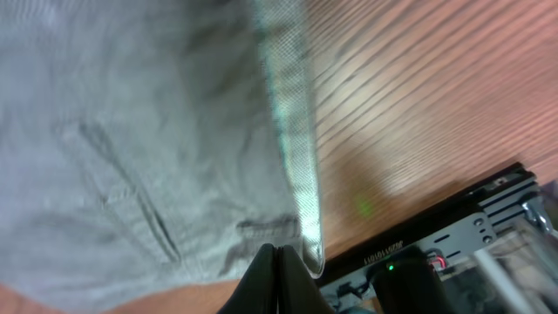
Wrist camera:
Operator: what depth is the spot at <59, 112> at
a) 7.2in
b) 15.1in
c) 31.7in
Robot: a) 7.2in
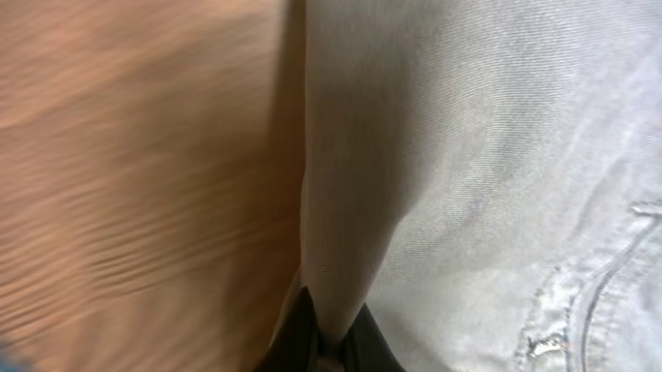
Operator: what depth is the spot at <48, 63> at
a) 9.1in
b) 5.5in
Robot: b) 5.5in
